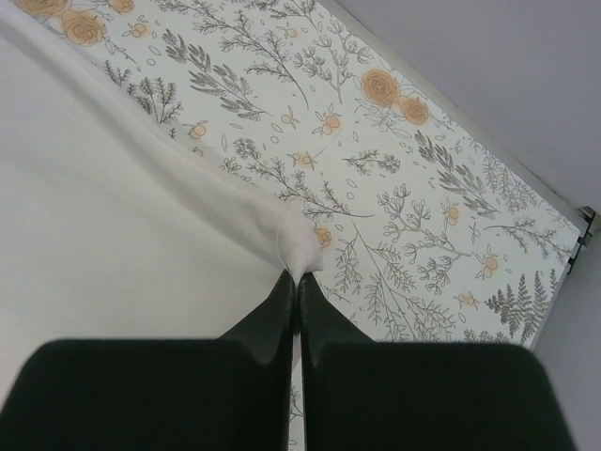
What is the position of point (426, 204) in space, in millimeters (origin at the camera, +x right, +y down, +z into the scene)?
(114, -23, 334)

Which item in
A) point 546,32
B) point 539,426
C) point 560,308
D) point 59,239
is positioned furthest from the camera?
point 560,308

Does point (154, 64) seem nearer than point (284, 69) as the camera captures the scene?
Yes

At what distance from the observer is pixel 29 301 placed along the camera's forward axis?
231 millimetres

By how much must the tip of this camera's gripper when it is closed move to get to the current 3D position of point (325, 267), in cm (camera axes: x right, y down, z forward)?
(2.1, 1.1, 14.6)

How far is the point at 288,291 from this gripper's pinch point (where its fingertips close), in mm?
34

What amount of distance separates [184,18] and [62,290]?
240 millimetres

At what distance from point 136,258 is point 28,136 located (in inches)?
4.47

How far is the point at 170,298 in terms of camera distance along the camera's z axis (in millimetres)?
243

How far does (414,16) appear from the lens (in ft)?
1.110

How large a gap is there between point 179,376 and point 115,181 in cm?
25.4

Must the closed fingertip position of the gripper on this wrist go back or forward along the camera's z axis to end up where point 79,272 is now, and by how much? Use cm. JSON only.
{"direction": "forward", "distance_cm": 9.2}

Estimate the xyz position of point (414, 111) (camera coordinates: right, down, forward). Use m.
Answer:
(0.110, -0.115, 0.356)

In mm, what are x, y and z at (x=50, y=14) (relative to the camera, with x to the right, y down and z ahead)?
(-195, -167, 284)

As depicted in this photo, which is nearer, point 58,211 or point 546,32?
point 58,211

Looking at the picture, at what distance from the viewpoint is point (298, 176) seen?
1.009 ft

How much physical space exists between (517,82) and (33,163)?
0.397 meters

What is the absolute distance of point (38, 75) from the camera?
0.860ft

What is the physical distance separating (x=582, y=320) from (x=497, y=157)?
0.579ft

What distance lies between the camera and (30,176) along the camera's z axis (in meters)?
0.248

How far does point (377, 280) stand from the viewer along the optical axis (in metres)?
0.304

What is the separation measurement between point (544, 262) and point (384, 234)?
171mm

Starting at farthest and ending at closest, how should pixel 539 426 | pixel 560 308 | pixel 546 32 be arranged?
pixel 560 308 > pixel 546 32 > pixel 539 426

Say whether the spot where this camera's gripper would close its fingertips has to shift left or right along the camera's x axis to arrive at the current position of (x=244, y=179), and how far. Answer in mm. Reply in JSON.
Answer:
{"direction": "left", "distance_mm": 43}

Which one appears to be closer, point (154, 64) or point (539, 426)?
point (539, 426)

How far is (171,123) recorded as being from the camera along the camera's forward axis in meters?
0.289

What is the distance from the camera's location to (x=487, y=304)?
1.072ft
